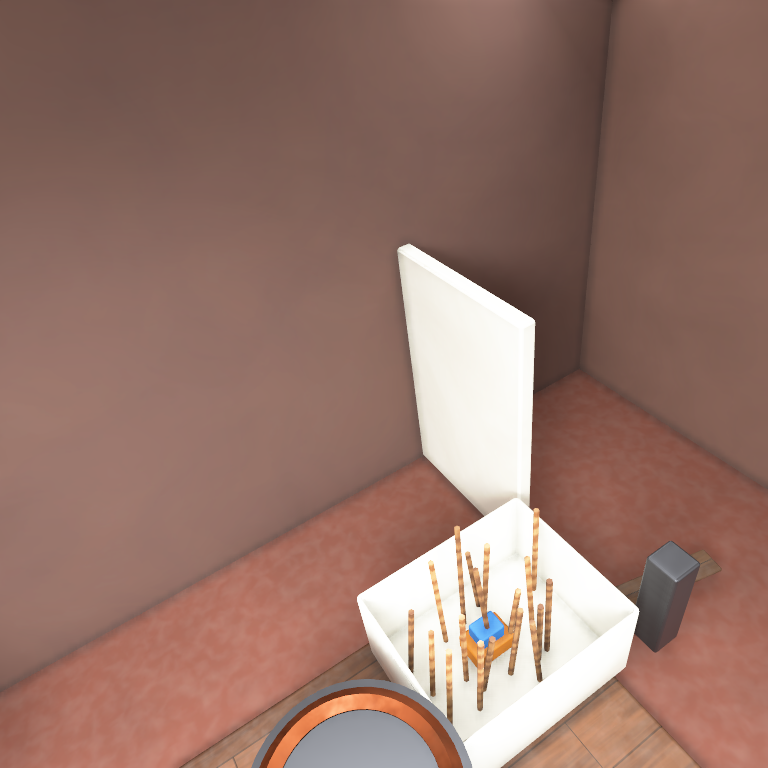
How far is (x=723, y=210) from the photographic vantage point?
181.5 centimetres

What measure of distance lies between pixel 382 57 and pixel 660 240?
3.598 feet

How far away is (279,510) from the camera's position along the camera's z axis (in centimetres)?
216.0

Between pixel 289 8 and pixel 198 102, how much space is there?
0.290m

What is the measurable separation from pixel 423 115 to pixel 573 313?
1.124 m

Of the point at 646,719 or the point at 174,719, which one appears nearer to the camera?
the point at 646,719

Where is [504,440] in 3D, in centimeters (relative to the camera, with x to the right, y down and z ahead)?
(34.8, 16.3, 180.1)

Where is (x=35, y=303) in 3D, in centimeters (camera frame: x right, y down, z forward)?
(-78.5, -18.1, 140.5)

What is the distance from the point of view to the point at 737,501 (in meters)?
2.092

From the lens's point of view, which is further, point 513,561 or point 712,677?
point 513,561

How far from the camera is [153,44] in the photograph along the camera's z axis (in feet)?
4.191

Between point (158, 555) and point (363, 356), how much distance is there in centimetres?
90.4

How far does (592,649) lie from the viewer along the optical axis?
1.450 m

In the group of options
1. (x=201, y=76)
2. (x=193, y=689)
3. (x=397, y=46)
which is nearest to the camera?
(x=201, y=76)

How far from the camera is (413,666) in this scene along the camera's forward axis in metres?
1.687

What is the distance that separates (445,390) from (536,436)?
62.0cm

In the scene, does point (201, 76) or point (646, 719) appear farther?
point (646, 719)

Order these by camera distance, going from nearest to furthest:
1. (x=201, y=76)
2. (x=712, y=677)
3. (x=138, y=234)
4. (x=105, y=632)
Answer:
(x=201, y=76) < (x=138, y=234) < (x=712, y=677) < (x=105, y=632)

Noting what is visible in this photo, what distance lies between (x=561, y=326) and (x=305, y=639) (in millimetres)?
1505

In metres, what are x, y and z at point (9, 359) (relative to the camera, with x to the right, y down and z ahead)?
(-0.862, -0.056, 1.436)

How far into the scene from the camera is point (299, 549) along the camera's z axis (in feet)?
7.125

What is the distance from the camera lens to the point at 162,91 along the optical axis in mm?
1329

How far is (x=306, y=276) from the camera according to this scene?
174.7 centimetres
